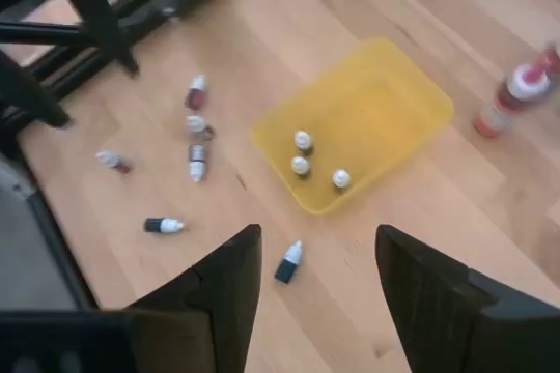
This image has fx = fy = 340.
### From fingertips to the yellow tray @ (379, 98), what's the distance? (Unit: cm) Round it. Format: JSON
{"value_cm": 35}

